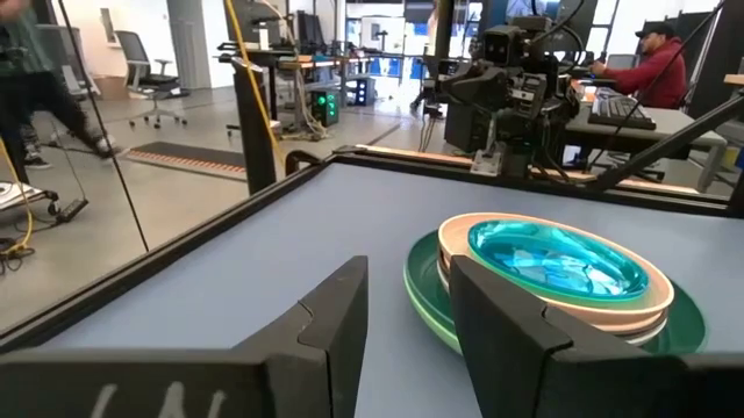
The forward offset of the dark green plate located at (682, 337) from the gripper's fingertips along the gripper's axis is 14 centimetres.
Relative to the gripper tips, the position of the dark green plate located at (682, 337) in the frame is lower.
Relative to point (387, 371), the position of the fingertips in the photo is higher.
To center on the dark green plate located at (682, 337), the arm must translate right.
